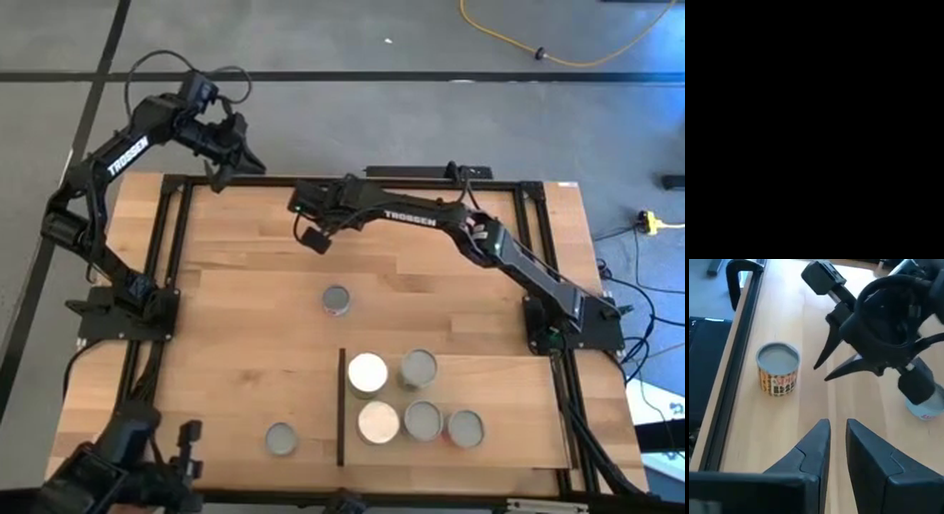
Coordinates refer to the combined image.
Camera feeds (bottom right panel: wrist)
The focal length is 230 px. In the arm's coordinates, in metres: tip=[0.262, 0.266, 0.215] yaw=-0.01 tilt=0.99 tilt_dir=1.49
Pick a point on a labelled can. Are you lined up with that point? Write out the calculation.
Labelled can: pixel (779, 373)
Going straight down, the gripper lands at: (805, 509)
Offset right in the image ≈ -0.047 m
Offset up in the image ≈ 0.166 m
Image right, in the arm's axes = (cos(yaw), sin(yaw)) = (cos(-0.01), sin(-0.01)) = (1.000, -0.010)
Image up, in the arm's axes = (-sin(yaw), cos(yaw)) = (0.010, 1.000)
Move = offset right * image right + offset up * image up = -0.047 * (1.000, -0.010) + 0.166 * (0.010, 1.000) = (-0.045, 0.166) m
Goal = tip + move = (0.262, 0.266) + (-0.045, 0.166) = (0.217, 0.432) m
Distance to move = sqrt((-0.045)^2 + 0.166^2) = 0.172 m
Lined up (within 0.02 m)? 0.172 >= 0.02, so no
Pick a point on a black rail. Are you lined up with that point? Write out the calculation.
Black rail: pixel (732, 365)
Going straight down, the gripper lands at: (805, 509)
Offset right in the image ≈ -0.129 m
Offset up in the image ≈ 0.205 m
Image right, in the arm's axes = (cos(yaw), sin(yaw)) = (cos(-0.01), sin(-0.01)) = (1.000, -0.010)
Image up, in the arm's axes = (-sin(yaw), cos(yaw)) = (0.010, 1.000)
Move = offset right * image right + offset up * image up = -0.129 * (1.000, -0.010) + 0.205 * (0.010, 1.000) = (-0.127, 0.206) m
Goal = tip + move = (0.262, 0.266) + (-0.127, 0.206) = (0.135, 0.472) m
Distance to move = sqrt((-0.127)^2 + 0.206^2) = 0.242 m
Lined up (within 0.02 m)? 0.242 >= 0.02, so no
